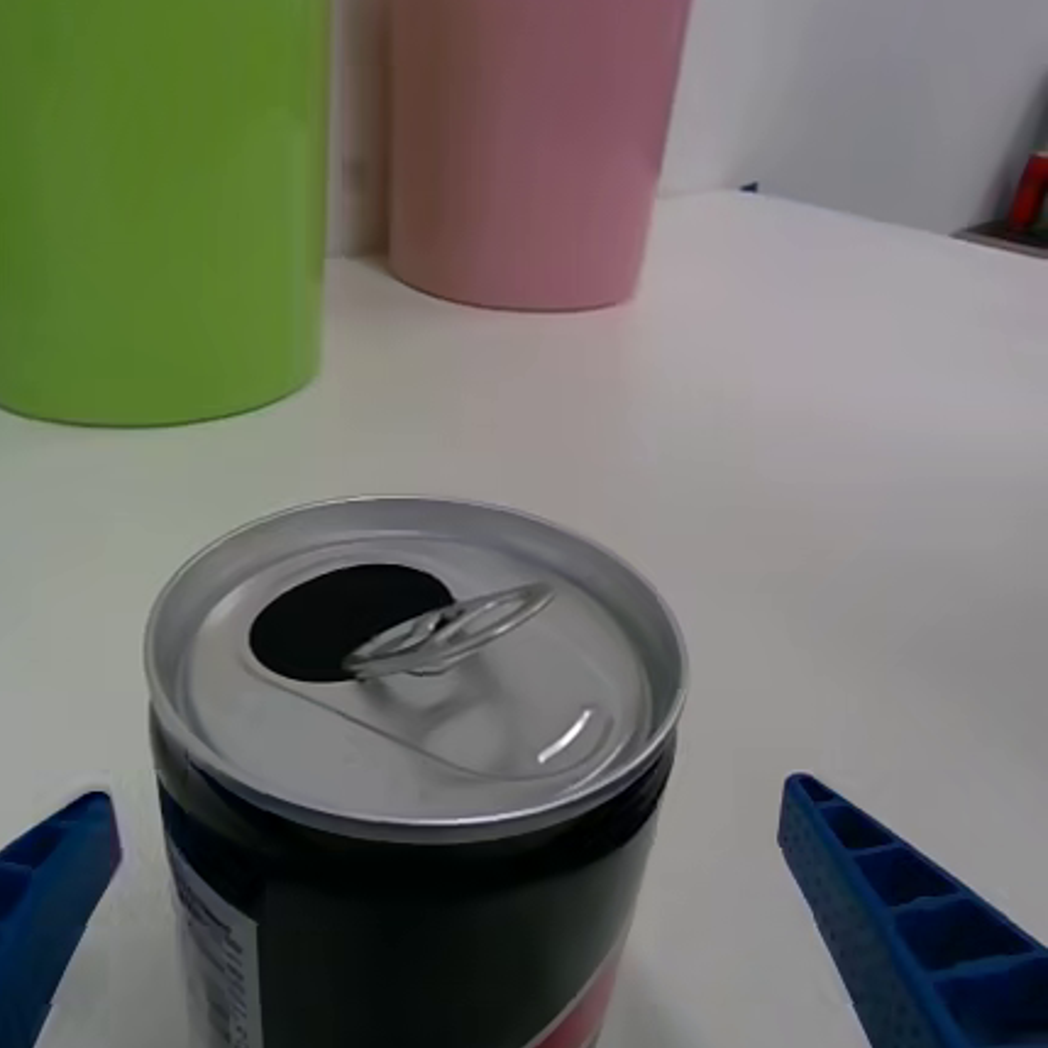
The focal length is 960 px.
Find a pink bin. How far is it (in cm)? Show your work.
Location: (543, 42)
Edge pixels: (390, 42), (680, 60)
Size in pixels = √((680 − 390)² + (60 − 42)²) = 291 px
Actual size ≈ 14.8 cm
Distance = focal length × actual size / size in pixels = 960 × 14.8 / 291 = 48.8 cm
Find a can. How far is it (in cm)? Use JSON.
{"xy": [418, 880], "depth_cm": 7.7}
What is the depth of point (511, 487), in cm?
34.3
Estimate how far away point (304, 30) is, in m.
0.334
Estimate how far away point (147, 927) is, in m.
0.181
